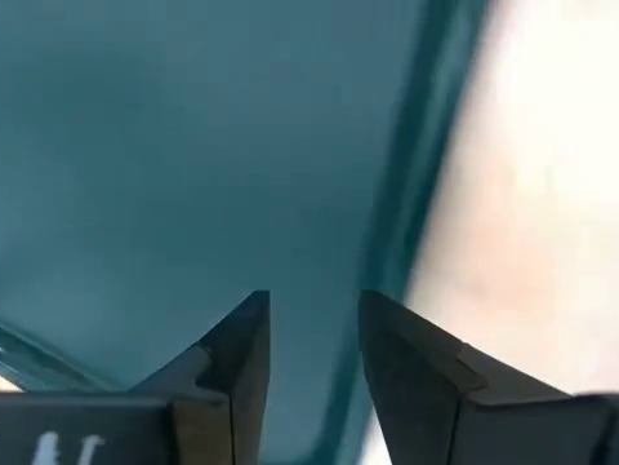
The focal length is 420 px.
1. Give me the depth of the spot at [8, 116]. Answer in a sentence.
The spot at [8, 116] has a depth from the camera of 0.206 meters.
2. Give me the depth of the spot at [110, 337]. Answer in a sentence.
The spot at [110, 337] has a depth from the camera of 0.216 meters.
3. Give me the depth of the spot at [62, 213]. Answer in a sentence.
The spot at [62, 213] has a depth from the camera of 0.208 meters.
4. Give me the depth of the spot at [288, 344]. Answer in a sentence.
The spot at [288, 344] has a depth from the camera of 0.178 meters.
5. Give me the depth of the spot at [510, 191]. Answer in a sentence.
The spot at [510, 191] has a depth from the camera of 0.141 meters.
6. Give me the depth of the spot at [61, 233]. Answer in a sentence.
The spot at [61, 233] has a depth from the camera of 0.211 meters.
